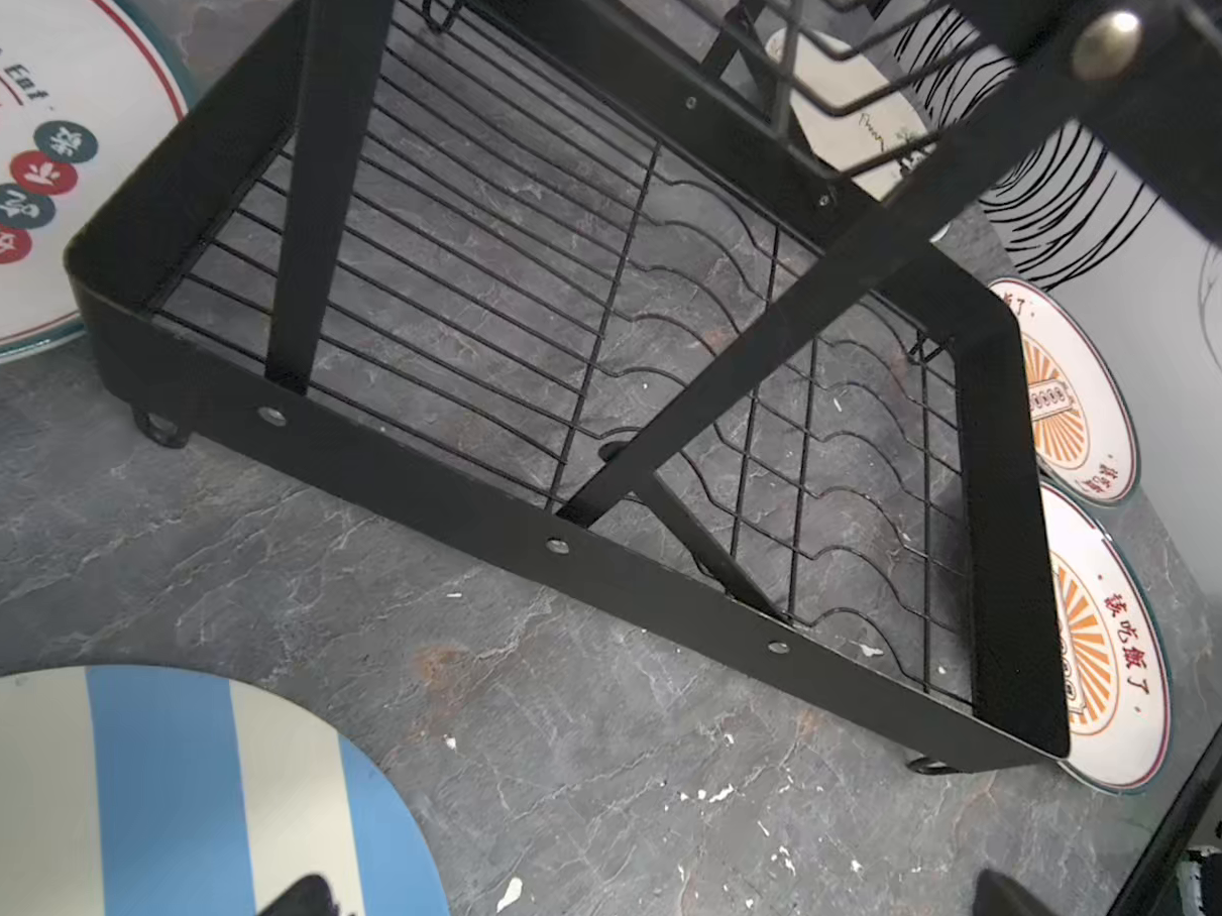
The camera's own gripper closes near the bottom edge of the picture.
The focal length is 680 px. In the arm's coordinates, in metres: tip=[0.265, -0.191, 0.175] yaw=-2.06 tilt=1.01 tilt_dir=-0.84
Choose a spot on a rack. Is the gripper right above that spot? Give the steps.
Rack: at (534, 300)
Where the gripper would land: (413, 893)
Offset right in the picture ≈ 0.017 m
Offset up in the picture ≈ 0.231 m
Picture right, in the arm's axes = (cos(yaw), sin(yaw)) = (cos(-2.06), sin(-2.06)) = (-0.470, -0.883)
Picture up, in the arm's axes = (-sin(yaw), cos(yaw)) = (0.883, -0.470)
Move = offset right · picture right + offset up · picture up = 0.017 · (-0.470, -0.883) + 0.231 · (0.883, -0.470) = (0.196, -0.124) m
Target = tip + move = (0.265, -0.191) + (0.196, -0.124) = (0.461, -0.315) m
Length of the move = √(0.196² + (-0.124)²) = 0.232 m
Lined up (within 0.02 m)? 0.232 ≥ 0.02, so no
